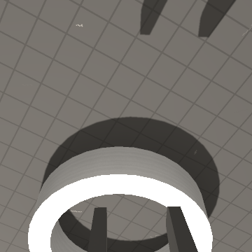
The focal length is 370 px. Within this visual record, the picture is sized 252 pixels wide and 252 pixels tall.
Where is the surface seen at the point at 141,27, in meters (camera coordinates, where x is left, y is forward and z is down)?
(-0.007, 0.164, -0.044)

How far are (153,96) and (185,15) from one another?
1.63 inches

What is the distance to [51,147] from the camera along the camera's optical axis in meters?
0.20

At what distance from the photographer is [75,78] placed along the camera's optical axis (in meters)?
0.18

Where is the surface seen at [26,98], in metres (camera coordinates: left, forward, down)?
(0.050, 0.181, -0.014)

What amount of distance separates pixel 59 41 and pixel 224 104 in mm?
86

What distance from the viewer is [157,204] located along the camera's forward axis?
21.7cm

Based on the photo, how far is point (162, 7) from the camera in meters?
0.16

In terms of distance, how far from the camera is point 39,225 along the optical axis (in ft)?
0.63

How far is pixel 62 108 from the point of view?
7.26 inches

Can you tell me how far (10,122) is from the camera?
0.19 meters

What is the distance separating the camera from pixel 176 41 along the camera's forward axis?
0.17m

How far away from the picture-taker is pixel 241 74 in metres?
0.18

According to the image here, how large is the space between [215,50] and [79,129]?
0.256ft

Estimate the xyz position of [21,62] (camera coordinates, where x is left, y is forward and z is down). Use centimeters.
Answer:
(4.9, 17.2, -3.0)
